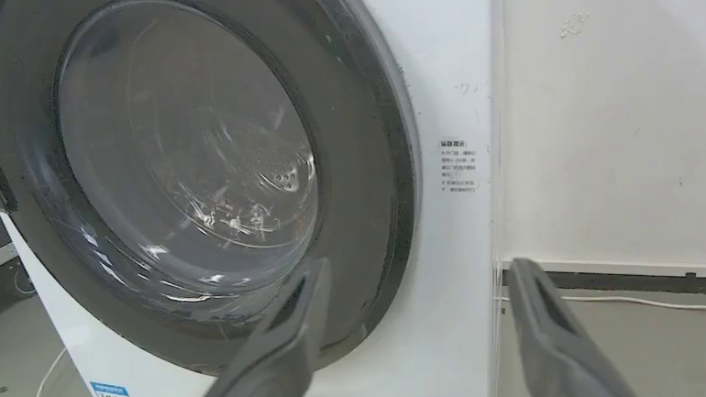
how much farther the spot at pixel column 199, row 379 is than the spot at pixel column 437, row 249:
192 millimeters
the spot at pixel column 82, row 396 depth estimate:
886 millimeters
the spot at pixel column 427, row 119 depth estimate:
378 millimeters
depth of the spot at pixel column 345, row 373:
521 millimeters
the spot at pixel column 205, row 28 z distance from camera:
435 millimeters
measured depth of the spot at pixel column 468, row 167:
380 millimeters
